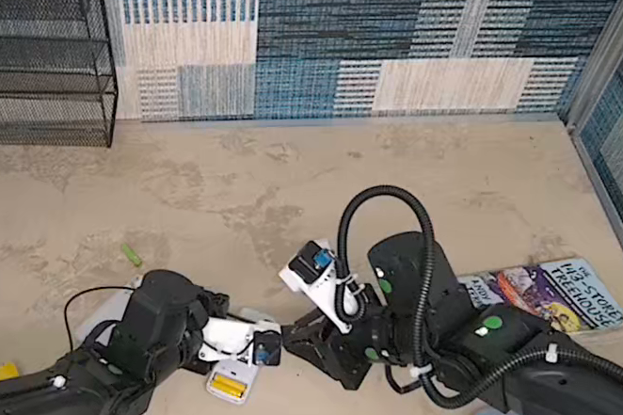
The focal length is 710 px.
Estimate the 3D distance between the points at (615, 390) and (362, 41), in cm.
75.0
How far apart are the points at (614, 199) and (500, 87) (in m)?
0.261
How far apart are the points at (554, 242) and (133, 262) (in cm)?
63.5
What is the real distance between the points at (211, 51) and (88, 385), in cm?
68.1
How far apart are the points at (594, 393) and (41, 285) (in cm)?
73.2
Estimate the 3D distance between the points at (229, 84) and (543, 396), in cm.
78.5
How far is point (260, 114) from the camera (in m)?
1.265
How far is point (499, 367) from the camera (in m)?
0.571
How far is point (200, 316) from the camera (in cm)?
70.6
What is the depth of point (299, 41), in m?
1.161
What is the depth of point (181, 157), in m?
1.204
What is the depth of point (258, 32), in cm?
114.6
